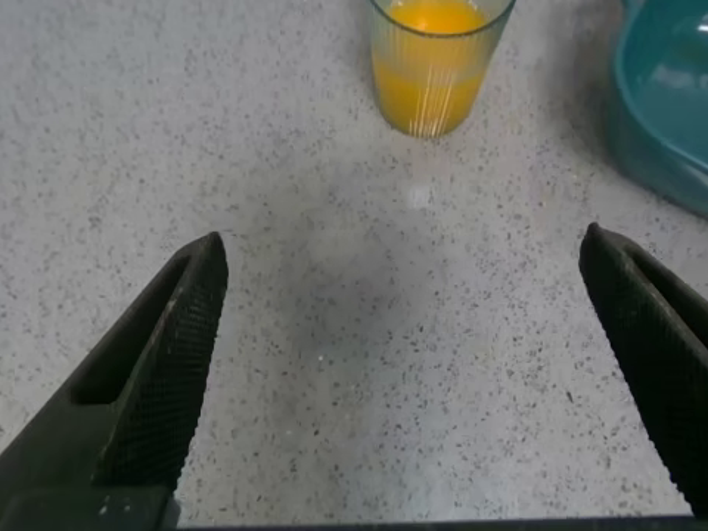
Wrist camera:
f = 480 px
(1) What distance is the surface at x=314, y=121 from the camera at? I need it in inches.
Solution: Approximately 13.9 in.
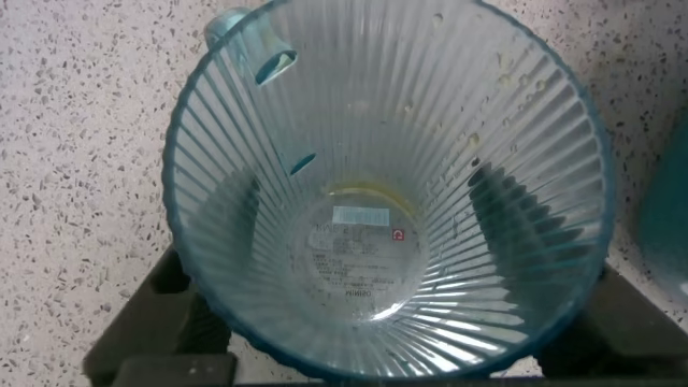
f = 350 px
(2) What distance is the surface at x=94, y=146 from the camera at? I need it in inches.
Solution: Approximately 7.3 in.
